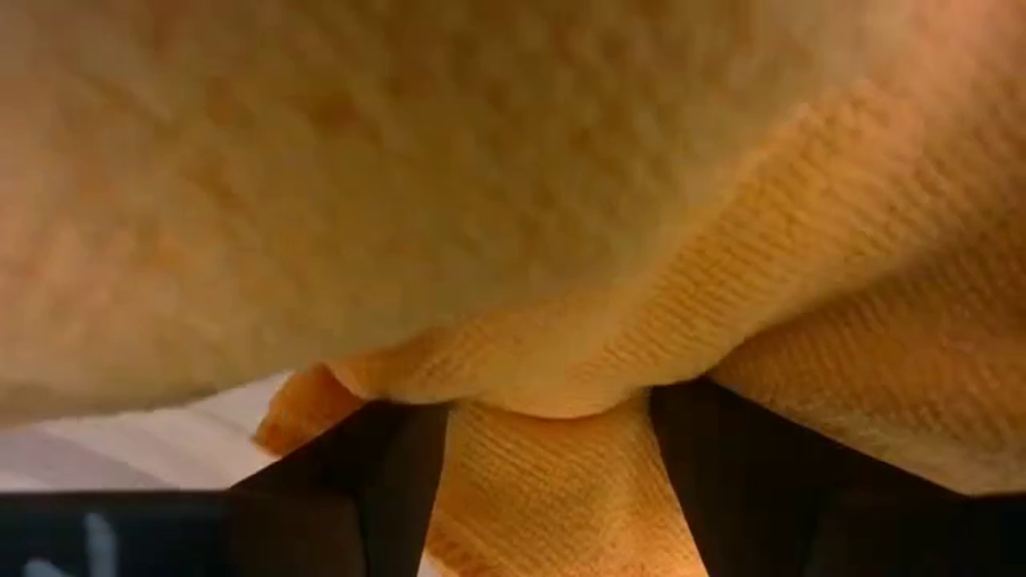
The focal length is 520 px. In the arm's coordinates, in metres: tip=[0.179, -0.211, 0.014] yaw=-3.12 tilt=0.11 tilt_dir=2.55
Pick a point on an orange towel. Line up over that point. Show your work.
Orange towel: at (531, 321)
Going straight down, the gripper lands at: (559, 380)
Offset right in the image ≈ -0.008 m
Offset up in the image ≈ 0.025 m
Image right, in the arm's axes = (cos(yaw), sin(yaw)) = (cos(-3.12), sin(-3.12)) = (-1.000, -0.022)
Image up, in the arm's axes = (-sin(yaw), cos(yaw)) = (0.022, -1.000)
Move = offset right × image right + offset up × image up = -0.008 × (-1.000, -0.022) + 0.025 × (0.022, -1.000) = (0.009, -0.025) m
Goal = tip + move = (0.179, -0.211) + (0.009, -0.025) = (0.188, -0.236) m
Distance to move = √(0.009² + (-0.025)²) = 0.027 m
Lined up before moving (within 0.02 m)? 0.027 ≥ 0.02, so no
